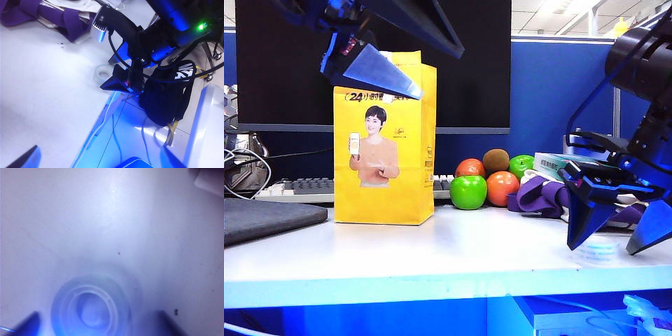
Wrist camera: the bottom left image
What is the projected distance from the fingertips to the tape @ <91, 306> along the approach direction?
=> 0.013 m
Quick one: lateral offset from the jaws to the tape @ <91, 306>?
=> 0.007 m to the left
